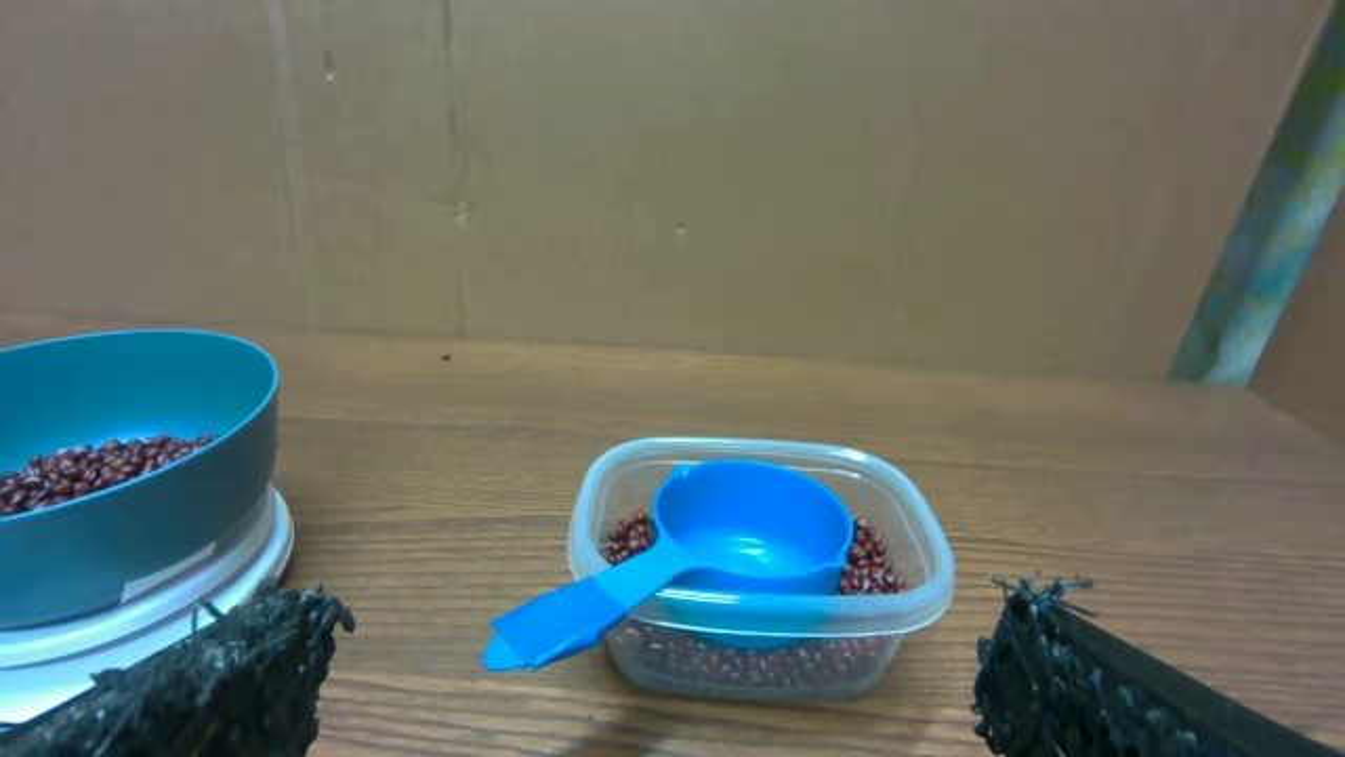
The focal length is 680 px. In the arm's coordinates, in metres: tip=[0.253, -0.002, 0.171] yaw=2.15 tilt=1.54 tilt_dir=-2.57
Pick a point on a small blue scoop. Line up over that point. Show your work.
Small blue scoop: at (753, 526)
Going straight down, the gripper lands: below the picture
Error right in the picture ≈ 0.050 m
Error up in the picture ≈ 0.198 m
Picture right, in the arm's axes = (cos(yaw), sin(yaw)) = (cos(2.15), sin(2.15)) = (-0.547, 0.837)
Picture up, in the arm's axes = (-sin(yaw), cos(yaw)) = (-0.837, -0.547)
Move = error right × picture right + error up × picture up = 0.050 × (-0.547, 0.837) + 0.198 × (-0.837, -0.547) = (-0.193, -0.066) m
New position = tip + move = (0.253, -0.002) + (-0.193, -0.066) = (0.060, -0.068) m
Length of the move = √((-0.193)² + (-0.066)²) = 0.204 m
Lined up to begin with (within 0.02 m)? 0.204 ≥ 0.02, so no
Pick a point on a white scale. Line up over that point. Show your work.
White scale: at (53, 655)
Going straight down, the gripper lands: below the picture
Error right in the picture ≈ -0.227 m
Error up in the picture ≈ 0.114 m
Picture right, in the arm's axes = (cos(yaw), sin(yaw)) = (cos(2.15), sin(2.15)) = (-0.547, 0.837)
Picture up, in the arm's axes = (-sin(yaw), cos(yaw)) = (-0.837, -0.547)
Move = error right × picture right + error up × picture up = -0.227 × (-0.547, 0.837) + 0.114 × (-0.837, -0.547) = (0.029, -0.252) m
New position = tip + move = (0.253, -0.002) + (0.029, -0.252) = (0.282, -0.254) m
Length of the move = √(0.029² + (-0.252)²) = 0.254 m
Lined up to begin with (within 0.02 m)? 0.254 ≥ 0.02, so no
